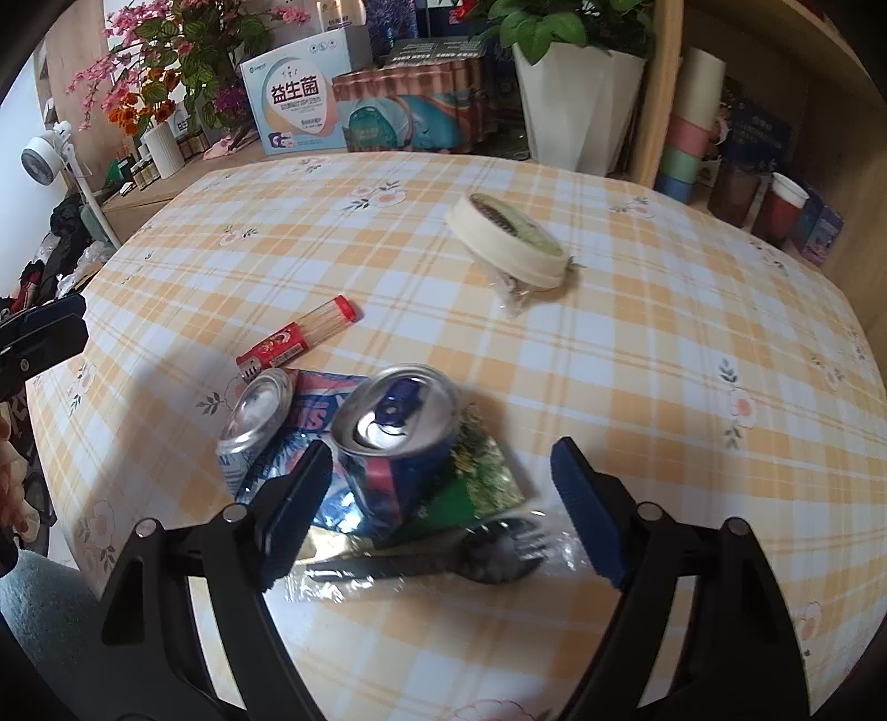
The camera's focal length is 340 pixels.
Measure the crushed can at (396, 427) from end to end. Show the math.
Actual span ≈ 5.5 cm
Endpoints: (371, 377), (430, 493)
Apparent span = √((430 - 371)² + (493 - 377)²) = 130 px
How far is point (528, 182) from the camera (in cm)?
32.4
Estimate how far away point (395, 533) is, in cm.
12.1
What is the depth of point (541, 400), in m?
0.173
